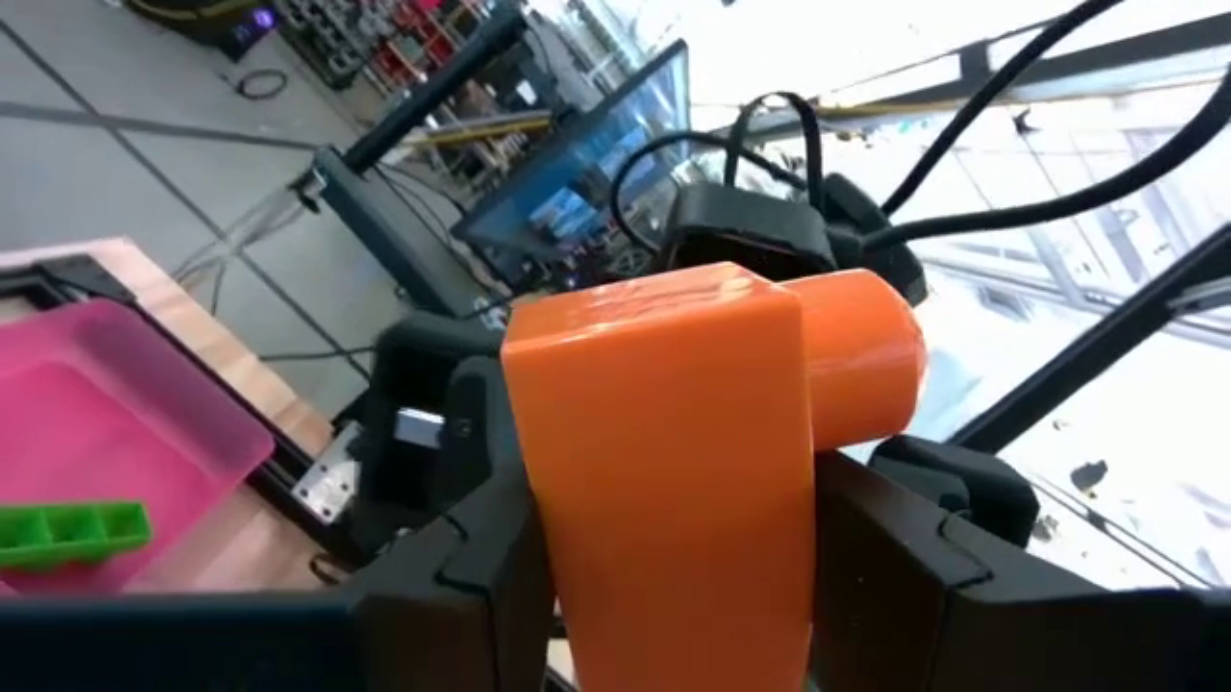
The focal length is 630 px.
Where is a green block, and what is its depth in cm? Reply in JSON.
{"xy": [68, 529], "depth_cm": 40.3}
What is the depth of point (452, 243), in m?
1.229
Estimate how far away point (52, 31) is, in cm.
251.9
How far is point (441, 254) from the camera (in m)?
1.131
